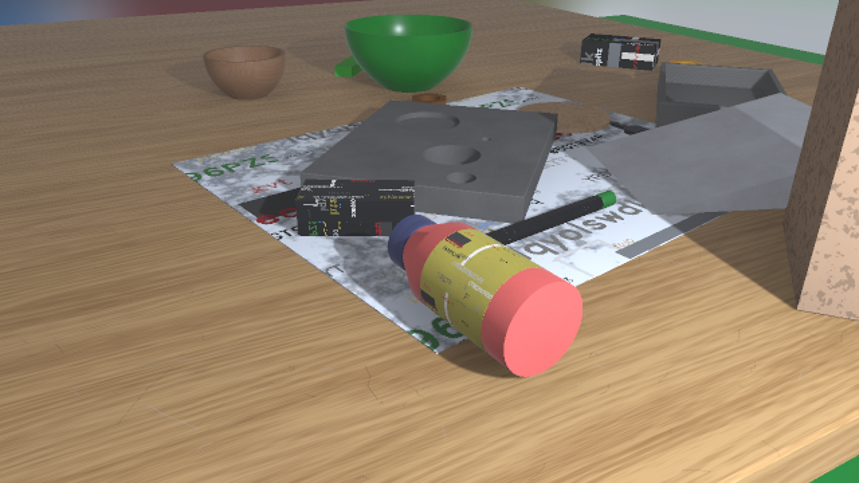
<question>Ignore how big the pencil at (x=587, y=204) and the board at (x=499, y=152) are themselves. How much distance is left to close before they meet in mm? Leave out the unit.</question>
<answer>8</answer>
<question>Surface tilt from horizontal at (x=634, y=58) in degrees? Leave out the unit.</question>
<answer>90</answer>
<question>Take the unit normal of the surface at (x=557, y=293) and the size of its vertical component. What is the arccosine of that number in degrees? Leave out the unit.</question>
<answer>90</answer>
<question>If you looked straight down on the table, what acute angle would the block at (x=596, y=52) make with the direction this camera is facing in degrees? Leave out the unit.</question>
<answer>66</answer>
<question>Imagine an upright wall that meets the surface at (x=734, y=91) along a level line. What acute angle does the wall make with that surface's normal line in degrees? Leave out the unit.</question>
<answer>2</answer>
